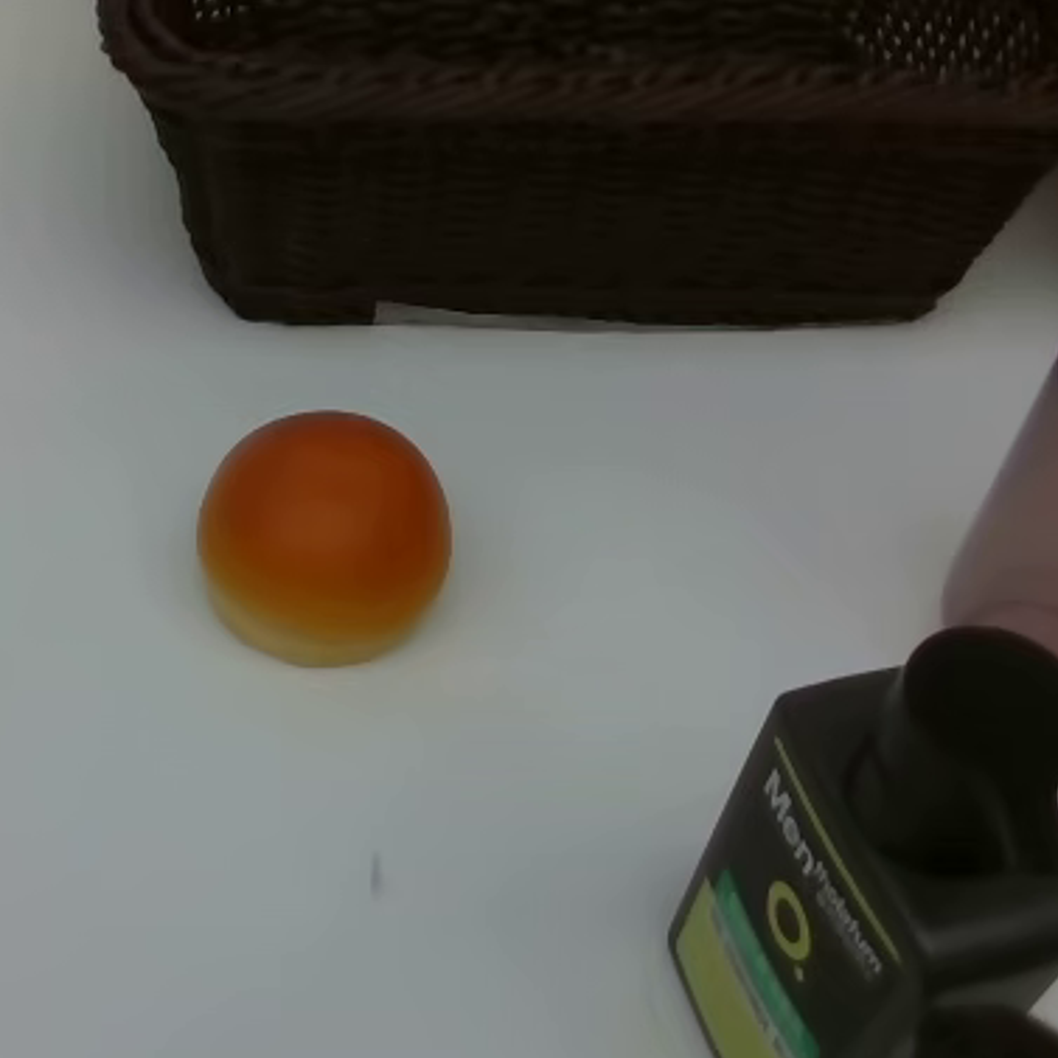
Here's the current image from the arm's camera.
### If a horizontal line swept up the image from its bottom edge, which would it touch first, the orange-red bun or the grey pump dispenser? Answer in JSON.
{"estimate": "the grey pump dispenser"}

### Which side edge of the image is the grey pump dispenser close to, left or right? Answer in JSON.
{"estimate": "right"}

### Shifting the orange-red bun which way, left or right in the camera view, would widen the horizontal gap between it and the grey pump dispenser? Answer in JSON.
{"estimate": "left"}

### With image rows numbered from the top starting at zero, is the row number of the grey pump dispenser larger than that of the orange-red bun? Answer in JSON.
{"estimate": "yes"}

